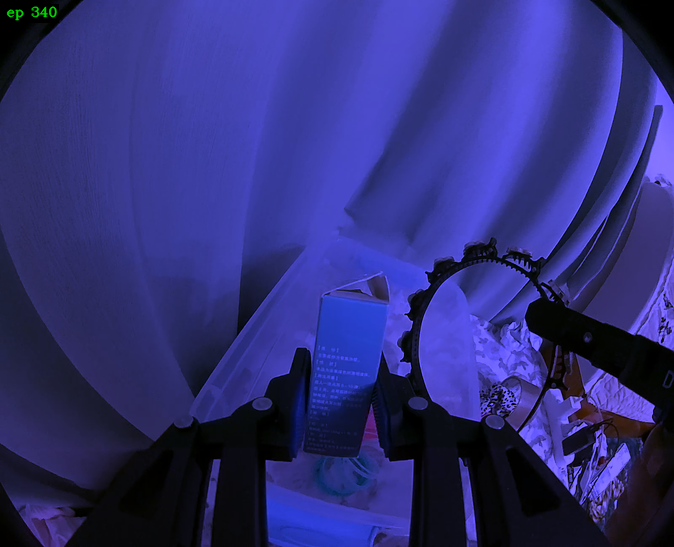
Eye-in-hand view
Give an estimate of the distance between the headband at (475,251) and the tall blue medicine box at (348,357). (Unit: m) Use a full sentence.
As the crow flies, the headband at (475,251) to the tall blue medicine box at (348,357) is 0.111 metres.

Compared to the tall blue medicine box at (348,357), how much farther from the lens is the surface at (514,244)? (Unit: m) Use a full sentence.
The surface at (514,244) sits deeper in the scene than the tall blue medicine box at (348,357), by 0.292 metres.

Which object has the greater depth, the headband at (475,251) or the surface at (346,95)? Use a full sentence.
In terms of distance to the camera, between the headband at (475,251) and the surface at (346,95) the larger belongs to the surface at (346,95).

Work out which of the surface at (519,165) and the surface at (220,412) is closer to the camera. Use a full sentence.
Out of the surface at (519,165) and the surface at (220,412), closest to the camera is the surface at (220,412).

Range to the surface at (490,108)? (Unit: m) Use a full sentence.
Measured from the camera, the surface at (490,108) is 0.260 metres away.

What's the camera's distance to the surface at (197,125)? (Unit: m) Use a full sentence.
The estimated depth of the surface at (197,125) from the camera is 0.162 metres.

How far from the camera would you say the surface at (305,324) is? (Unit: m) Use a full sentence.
The z-distance from the camera to the surface at (305,324) is 0.420 metres.

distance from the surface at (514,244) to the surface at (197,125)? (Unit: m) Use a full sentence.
The straight-line distance between the surface at (514,244) and the surface at (197,125) is 0.500 metres.

